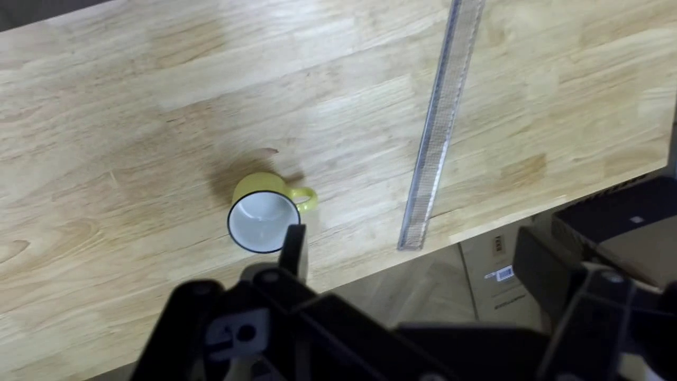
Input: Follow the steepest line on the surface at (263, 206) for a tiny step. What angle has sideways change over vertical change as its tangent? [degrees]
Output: 85°
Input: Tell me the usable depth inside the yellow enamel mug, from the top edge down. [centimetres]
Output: 7.8 cm
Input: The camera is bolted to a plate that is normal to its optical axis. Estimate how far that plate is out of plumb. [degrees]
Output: 63°
